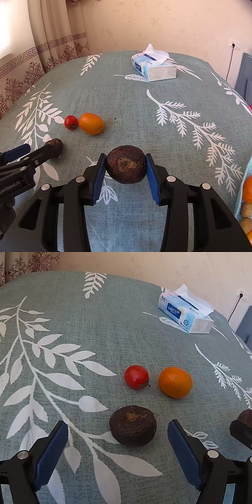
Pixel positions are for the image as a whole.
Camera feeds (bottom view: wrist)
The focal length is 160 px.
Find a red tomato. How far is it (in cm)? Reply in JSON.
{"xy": [136, 377], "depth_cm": 17.2}
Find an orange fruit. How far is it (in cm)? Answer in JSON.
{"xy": [174, 381], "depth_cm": 17.0}
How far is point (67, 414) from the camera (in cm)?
14.4
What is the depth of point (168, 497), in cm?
10.7
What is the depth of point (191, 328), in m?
0.309
